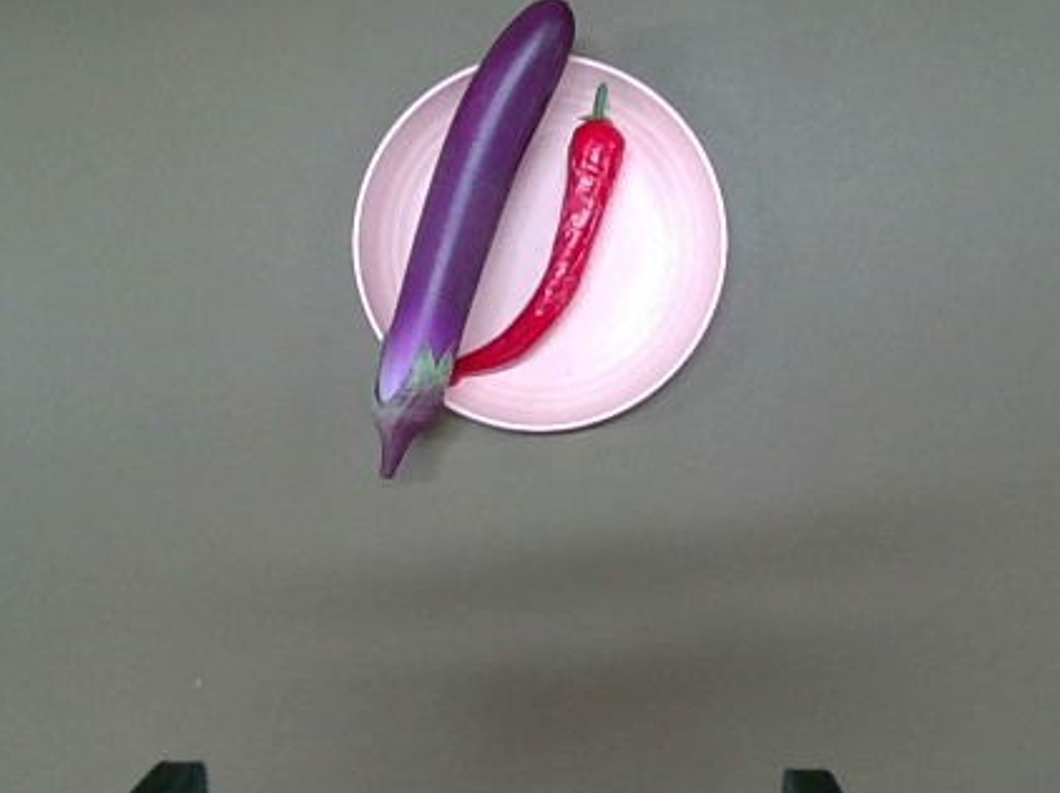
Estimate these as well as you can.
(1) Quick one: is the purple eggplant at (511, 89) under 17 mm wide?
A: No
B: Yes
Solution: A
(2) How long does the purple eggplant at (511, 89) measure from end to end?
A: 234 mm
B: 145 mm
Solution: A
(3) If I drew a straight line from the pink plate at (634, 322) to the purple eggplant at (511, 89), how long would it be?
A: 268 mm
B: 137 mm
Solution: B
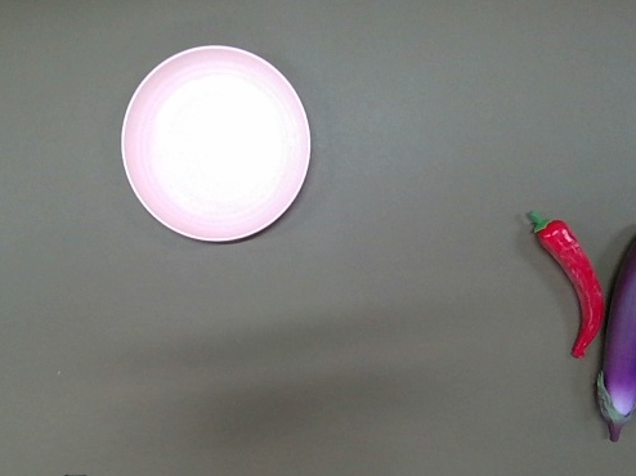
(4) Quick one: is the pink plate at (215, 128) under 90 mm wide?
A: Yes
B: No
Solution: B
(5) If I drew a straight line from the red chili pepper at (555, 236) to the pink plate at (215, 128), how long would it be?
A: 677 mm
B: 379 mm
Solution: B
